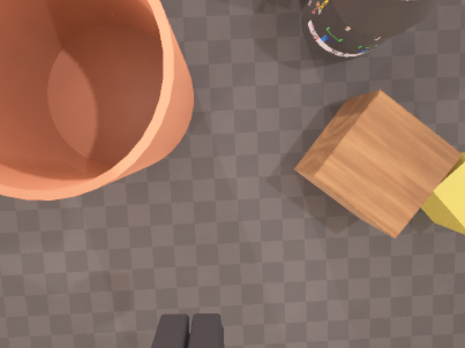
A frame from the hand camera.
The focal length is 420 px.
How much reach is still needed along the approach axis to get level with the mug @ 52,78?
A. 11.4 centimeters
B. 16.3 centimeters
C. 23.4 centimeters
A. 11.4 centimeters
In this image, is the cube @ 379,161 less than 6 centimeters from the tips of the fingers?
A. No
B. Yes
A. No
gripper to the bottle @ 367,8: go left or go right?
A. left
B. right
B. right
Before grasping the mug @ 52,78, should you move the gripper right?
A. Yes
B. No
B. No
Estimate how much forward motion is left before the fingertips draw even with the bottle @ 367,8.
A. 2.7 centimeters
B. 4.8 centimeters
B. 4.8 centimeters
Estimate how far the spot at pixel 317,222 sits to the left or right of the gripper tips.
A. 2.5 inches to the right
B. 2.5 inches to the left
A. 2.5 inches to the right
